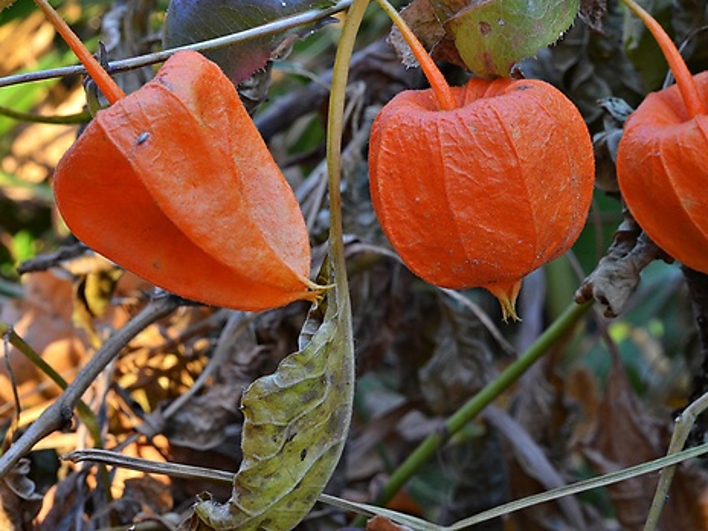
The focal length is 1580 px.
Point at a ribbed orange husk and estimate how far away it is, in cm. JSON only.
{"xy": [188, 193], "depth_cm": 29.4}
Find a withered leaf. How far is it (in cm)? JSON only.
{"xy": [293, 429], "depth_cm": 32.2}
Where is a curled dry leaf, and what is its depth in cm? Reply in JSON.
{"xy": [498, 8], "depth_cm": 33.6}
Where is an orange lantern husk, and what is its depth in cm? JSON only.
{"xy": [478, 176], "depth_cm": 30.9}
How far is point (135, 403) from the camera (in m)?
0.469
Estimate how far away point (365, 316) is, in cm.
50.6
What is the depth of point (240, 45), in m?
0.356
